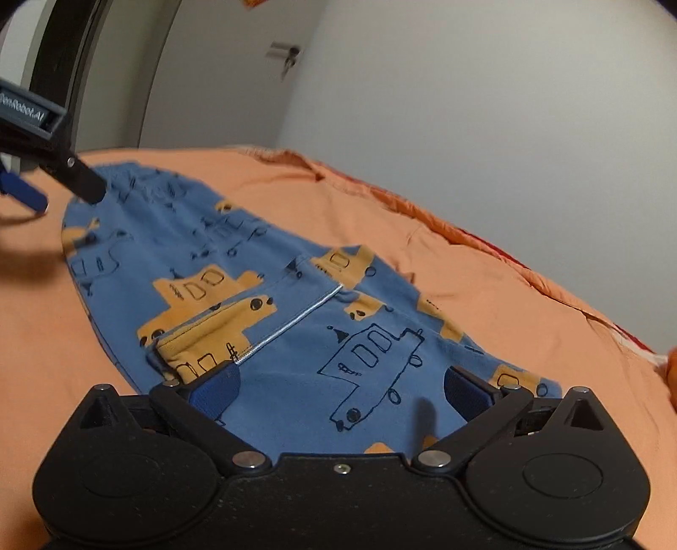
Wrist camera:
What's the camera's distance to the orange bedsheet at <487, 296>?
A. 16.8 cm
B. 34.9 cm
B

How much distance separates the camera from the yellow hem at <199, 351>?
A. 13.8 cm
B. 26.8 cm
A

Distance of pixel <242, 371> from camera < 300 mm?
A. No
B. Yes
B

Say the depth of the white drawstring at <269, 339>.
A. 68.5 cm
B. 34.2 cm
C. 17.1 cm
C

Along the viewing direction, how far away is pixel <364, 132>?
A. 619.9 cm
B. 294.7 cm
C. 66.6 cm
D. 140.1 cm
D

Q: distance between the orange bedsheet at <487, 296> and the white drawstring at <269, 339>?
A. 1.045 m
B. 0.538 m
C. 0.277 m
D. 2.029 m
C

